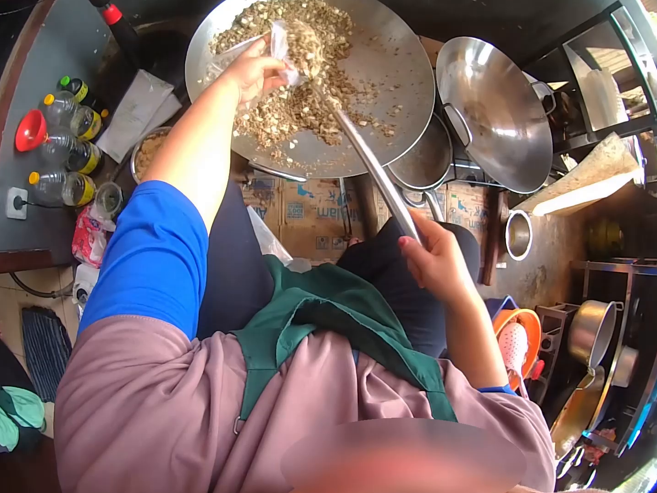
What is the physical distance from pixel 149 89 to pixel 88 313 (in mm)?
857

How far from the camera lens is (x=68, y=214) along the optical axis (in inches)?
23.50

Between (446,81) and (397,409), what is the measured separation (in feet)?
3.034

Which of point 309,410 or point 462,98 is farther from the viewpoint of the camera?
point 462,98

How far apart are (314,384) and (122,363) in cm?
13.8

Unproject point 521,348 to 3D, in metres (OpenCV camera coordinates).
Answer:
(0.717, 0.374, 0.813)

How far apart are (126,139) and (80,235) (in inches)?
13.24

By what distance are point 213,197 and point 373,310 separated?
0.330 m

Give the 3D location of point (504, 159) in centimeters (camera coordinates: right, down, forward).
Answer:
(64.5, -30.1, 84.8)

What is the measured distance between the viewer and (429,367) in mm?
268

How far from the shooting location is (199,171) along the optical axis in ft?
0.966

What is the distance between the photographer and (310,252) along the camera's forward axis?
2.830 ft

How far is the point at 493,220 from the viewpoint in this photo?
3.273ft

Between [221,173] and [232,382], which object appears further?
[221,173]

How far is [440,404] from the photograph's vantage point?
0.212 meters

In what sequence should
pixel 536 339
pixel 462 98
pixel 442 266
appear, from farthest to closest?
pixel 536 339 > pixel 462 98 > pixel 442 266

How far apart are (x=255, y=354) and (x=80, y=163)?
2.665 feet

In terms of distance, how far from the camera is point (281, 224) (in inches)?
32.66

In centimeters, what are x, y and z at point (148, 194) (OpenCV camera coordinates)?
(-17.2, -4.9, 23.0)

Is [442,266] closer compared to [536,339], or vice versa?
[442,266]

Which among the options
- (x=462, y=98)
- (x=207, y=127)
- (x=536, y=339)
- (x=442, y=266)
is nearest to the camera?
(x=207, y=127)

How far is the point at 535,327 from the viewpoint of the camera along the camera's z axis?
892 mm

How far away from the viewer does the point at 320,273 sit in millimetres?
758
